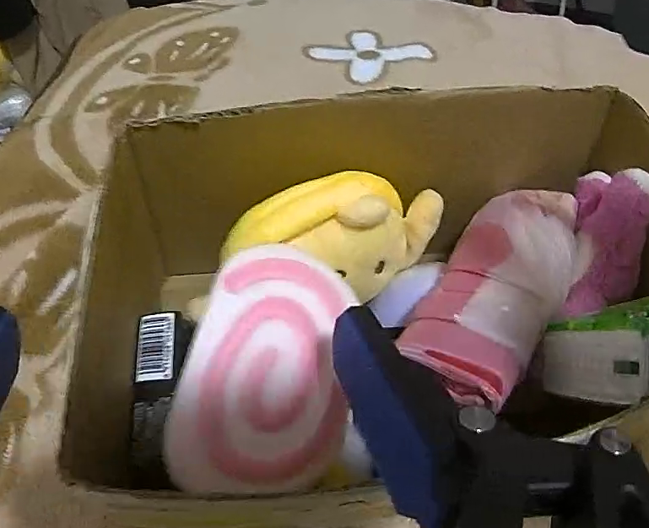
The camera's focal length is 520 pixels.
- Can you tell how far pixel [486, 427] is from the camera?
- 8.5cm
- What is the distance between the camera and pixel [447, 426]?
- 8.5cm
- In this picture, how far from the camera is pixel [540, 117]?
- 22.8cm
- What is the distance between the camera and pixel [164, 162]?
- 20.8cm
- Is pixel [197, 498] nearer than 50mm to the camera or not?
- No
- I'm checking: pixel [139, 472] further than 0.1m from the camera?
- Yes
